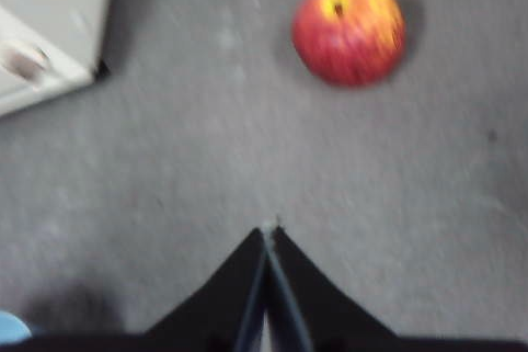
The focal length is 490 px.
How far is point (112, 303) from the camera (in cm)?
37.7
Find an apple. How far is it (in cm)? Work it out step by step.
Position in the image: (349, 22)
Edge pixels: (293, 30), (404, 30)
Size in pixels = 404 − 293 = 111 px
True size ≈ 7.7 cm
Depth = focal length × true size ÷ size in pixels = 490 × 7.7 ÷ 111 = 34.0 cm
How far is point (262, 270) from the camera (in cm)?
10.6
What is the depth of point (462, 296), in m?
0.279
